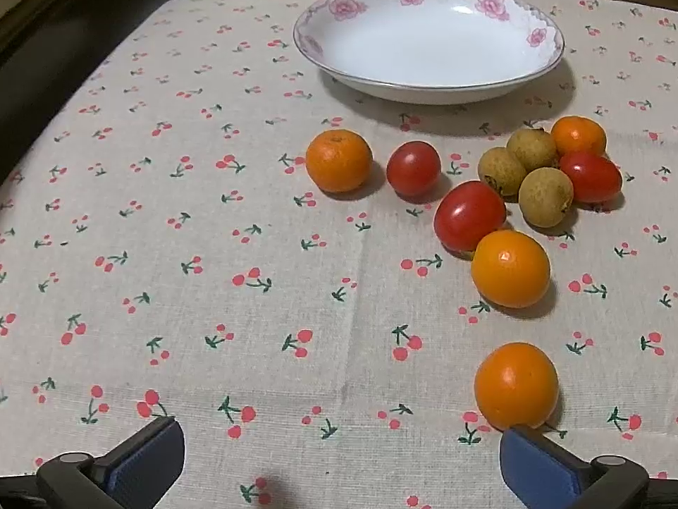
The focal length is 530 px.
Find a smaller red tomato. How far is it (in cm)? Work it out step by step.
Position in the image: (415, 164)
Edges: (395, 150), (431, 186)
Size in pixels = √((431 - 395)² + (186 - 150)²) = 51 px
Real size ≈ 2.6 cm
Depth = focal length × real size / size in pixels = 530 × 2.6 / 51 = 27.0 cm
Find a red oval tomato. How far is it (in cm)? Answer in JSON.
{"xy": [470, 212], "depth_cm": 23.4}
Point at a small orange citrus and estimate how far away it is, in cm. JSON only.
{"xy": [516, 381], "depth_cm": 18.1}
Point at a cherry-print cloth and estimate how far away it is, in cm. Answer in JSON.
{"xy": [161, 260], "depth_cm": 26.1}
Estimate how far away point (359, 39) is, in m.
0.361
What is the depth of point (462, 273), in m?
0.244
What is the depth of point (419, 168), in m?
0.259
